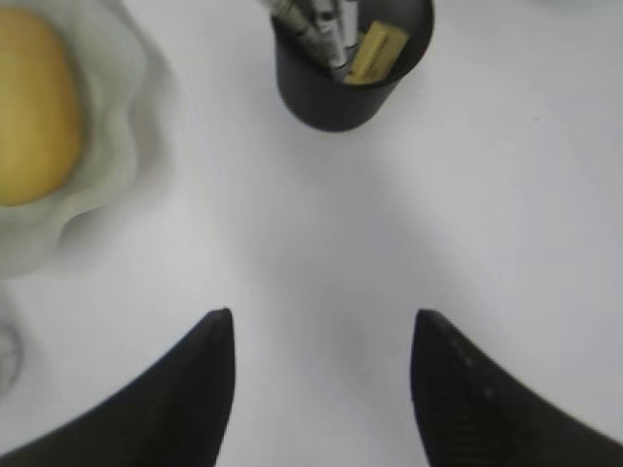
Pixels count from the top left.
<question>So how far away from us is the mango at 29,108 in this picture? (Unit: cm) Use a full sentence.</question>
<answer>From the viewpoint of this photo, the mango at 29,108 is 27.3 cm away.</answer>
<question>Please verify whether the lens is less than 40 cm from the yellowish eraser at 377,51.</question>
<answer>Yes</answer>
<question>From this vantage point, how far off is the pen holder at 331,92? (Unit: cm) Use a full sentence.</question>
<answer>The distance from the camera to the pen holder at 331,92 comes out to 25.4 cm.</answer>
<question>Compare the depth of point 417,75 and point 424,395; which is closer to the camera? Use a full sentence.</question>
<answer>Of the two, point 417,75 and point 424,395, the one nearest the camera is point 424,395.</answer>
